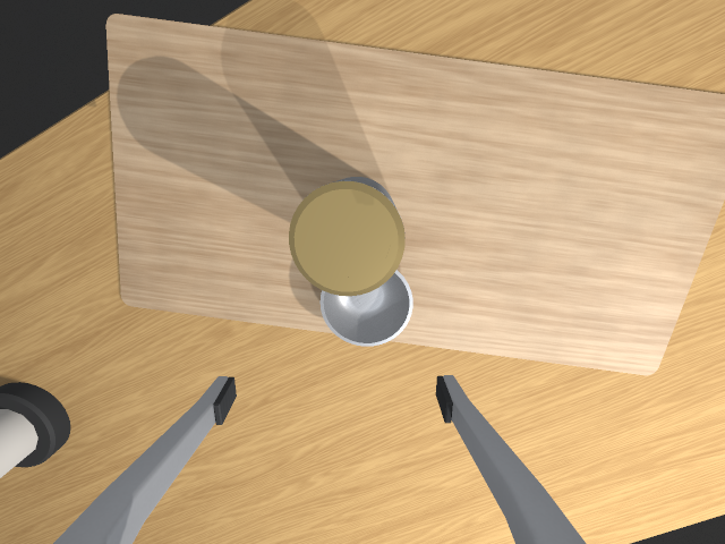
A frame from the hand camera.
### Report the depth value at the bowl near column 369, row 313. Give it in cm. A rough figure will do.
34

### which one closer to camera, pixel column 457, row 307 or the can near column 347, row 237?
can near column 347, row 237

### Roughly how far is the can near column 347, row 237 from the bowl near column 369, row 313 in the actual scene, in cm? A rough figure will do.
15

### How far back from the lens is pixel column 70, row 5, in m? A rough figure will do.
1.05

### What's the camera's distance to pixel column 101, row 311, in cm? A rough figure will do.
36

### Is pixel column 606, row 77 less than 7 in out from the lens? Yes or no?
no

